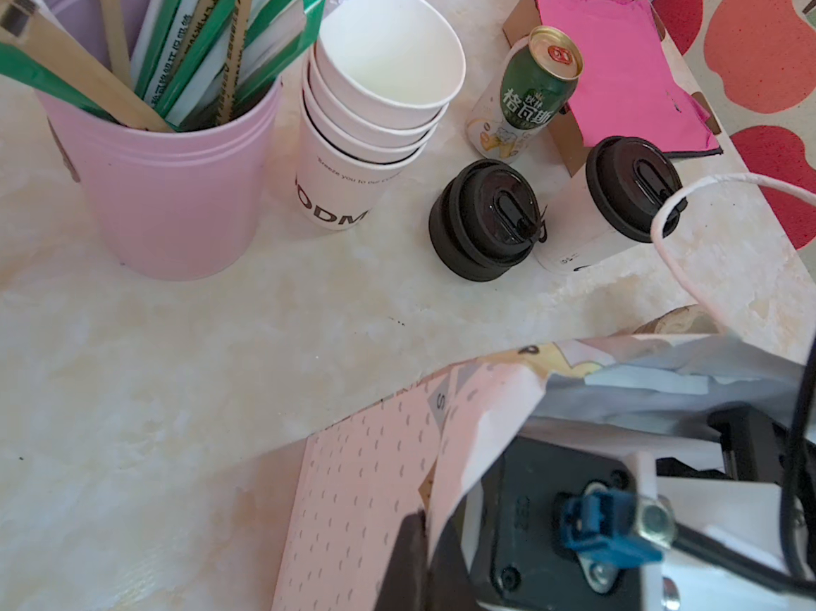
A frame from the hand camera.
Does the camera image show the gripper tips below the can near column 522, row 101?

yes

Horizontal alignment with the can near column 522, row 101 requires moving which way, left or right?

right

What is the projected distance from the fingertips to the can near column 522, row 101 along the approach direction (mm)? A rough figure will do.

367

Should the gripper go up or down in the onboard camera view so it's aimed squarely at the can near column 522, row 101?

up

